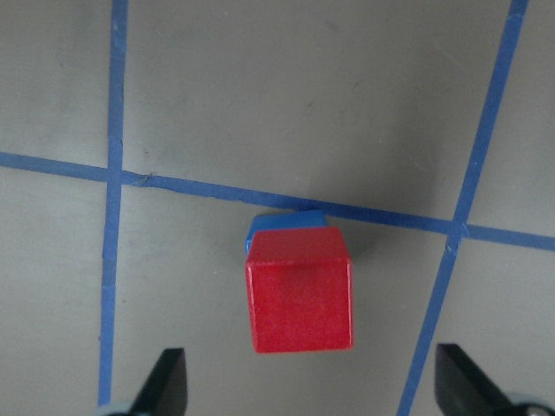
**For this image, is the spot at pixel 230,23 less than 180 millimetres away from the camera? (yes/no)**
no

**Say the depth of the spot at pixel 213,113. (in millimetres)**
about 266 millimetres

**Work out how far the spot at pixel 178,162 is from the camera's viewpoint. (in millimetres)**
about 276 millimetres

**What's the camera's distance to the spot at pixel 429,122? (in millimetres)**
about 262 millimetres

